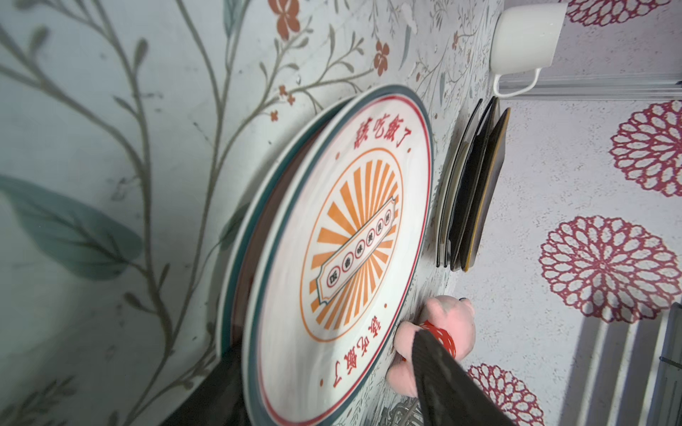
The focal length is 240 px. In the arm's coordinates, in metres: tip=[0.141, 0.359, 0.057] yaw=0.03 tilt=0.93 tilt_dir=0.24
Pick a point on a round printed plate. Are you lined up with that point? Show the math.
Round printed plate: at (346, 236)
Where the gripper would land if lowered straight down: (293, 316)
Gap right in the picture ≈ 0.042 m
Gap up in the picture ≈ 0.022 m
Picture right, in the arm's axes = (cos(yaw), sin(yaw)) = (cos(0.03), sin(0.03)) = (1.000, 0.030)
Picture up, in the arm's axes = (-sin(yaw), cos(yaw)) = (-0.030, 1.000)
Move = gap right × picture right + gap up × picture up = 0.042 × (1.000, 0.030) + 0.022 × (-0.030, 1.000) = (0.041, 0.023) m
Goal = tip + move = (0.141, 0.359) + (0.041, 0.023) = (0.182, 0.382) m
Length of the move = √(0.041² + 0.023²) = 0.047 m
Lined up (within 0.02 m)? 0.047 ≥ 0.02, so no
